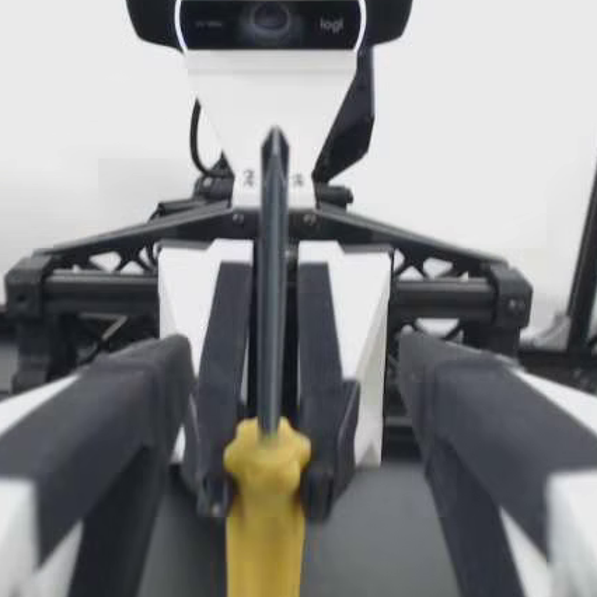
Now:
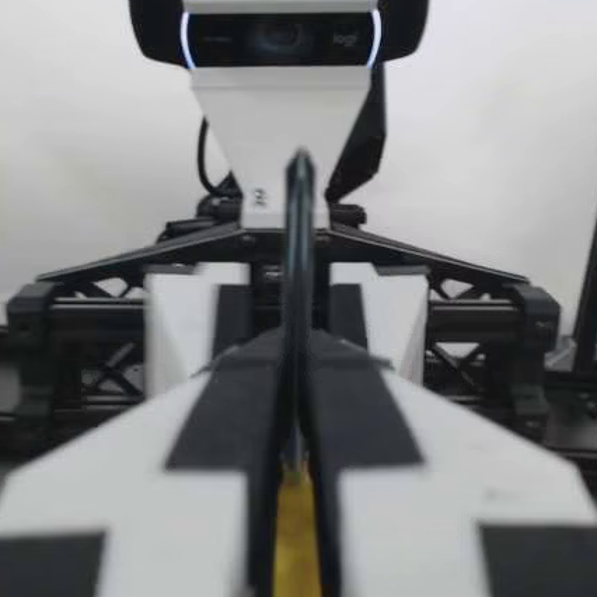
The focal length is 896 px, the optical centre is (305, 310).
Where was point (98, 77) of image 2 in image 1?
[95, 58]
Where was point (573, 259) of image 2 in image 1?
[568, 237]
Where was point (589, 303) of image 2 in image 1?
[583, 280]
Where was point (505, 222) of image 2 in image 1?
[500, 199]
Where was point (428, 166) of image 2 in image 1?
[423, 144]
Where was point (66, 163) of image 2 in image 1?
[64, 143]
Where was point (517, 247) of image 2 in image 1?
[513, 224]
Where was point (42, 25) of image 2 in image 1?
[39, 6]
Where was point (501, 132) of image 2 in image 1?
[496, 110]
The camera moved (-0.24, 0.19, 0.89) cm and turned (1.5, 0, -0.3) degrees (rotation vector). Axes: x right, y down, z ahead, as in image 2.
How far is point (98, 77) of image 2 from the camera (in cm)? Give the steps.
Same point in image 1: (95, 58)
Lens distortion: small
With the camera's turn undone = (95, 58) rotated by (-1.5, 0, 0.3) degrees = (98, 82)
Disparity in y = 82 − 77 = 5 px, too small to triangulate
Depth ≈ 76.7 cm
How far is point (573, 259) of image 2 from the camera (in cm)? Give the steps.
Same point in image 1: (568, 237)
Lens distortion: small
With the camera's turn undone = (568, 237) rotated by (-1.5, 0, 0.3) degrees = (568, 262)
Disparity in x = 568 − 573 = -5 px, too small to triangulate
Depth ≈ 82.3 cm
